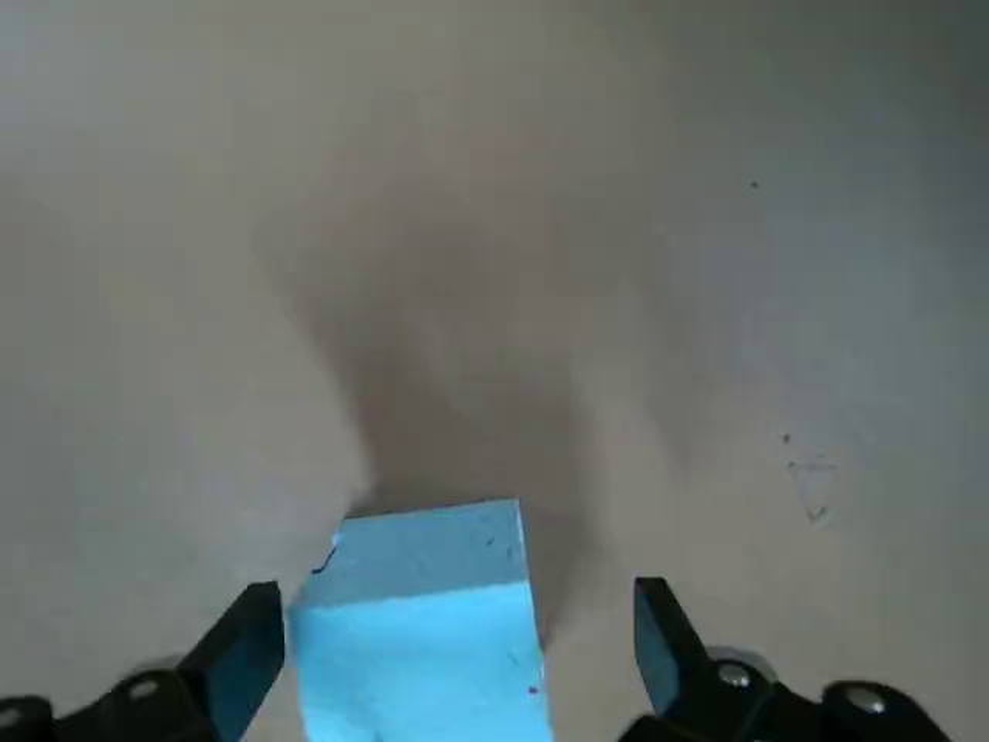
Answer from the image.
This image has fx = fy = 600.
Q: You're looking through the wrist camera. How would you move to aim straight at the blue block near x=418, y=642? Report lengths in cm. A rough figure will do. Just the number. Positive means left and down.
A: [1, 1]
